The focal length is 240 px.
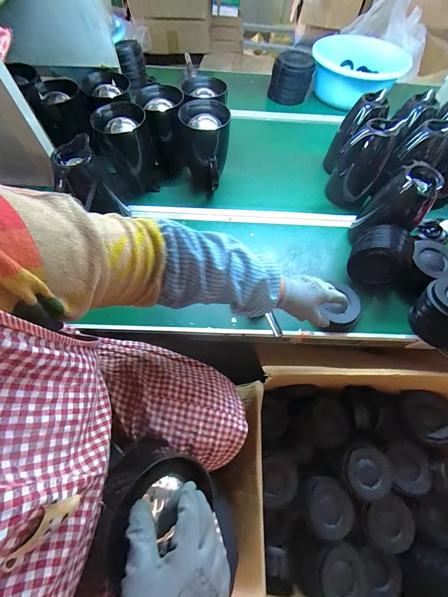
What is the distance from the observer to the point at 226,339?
0.70 metres

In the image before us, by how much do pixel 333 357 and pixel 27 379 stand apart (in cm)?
73.2

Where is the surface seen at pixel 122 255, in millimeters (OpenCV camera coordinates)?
(-109, -46, 258)

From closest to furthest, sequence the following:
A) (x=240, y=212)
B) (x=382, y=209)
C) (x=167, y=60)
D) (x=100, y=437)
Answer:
1. (x=100, y=437)
2. (x=382, y=209)
3. (x=240, y=212)
4. (x=167, y=60)

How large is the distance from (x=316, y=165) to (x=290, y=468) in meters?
0.96

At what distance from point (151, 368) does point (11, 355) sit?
0.831 feet

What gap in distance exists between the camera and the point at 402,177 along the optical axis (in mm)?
532

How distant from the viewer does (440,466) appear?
0.61m

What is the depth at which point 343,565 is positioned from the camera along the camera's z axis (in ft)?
1.80

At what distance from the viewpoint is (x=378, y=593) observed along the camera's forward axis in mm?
571

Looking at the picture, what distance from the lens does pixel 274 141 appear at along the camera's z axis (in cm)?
92.6

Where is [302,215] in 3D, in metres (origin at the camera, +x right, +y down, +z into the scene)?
(0.232, -0.244, 0.709)

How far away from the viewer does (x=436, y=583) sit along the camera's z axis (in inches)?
21.09

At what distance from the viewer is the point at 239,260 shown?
1.213 ft

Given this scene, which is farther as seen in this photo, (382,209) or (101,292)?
(382,209)

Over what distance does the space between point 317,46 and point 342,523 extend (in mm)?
1770

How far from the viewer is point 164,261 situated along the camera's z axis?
301 mm

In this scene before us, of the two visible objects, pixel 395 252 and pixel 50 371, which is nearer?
pixel 50 371

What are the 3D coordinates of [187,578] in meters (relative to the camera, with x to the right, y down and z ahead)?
(-0.033, 0.251, 0.216)

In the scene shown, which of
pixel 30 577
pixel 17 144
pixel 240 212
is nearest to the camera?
pixel 30 577

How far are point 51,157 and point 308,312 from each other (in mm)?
610

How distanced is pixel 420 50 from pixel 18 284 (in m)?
2.27

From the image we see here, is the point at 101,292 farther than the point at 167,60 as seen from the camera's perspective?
No
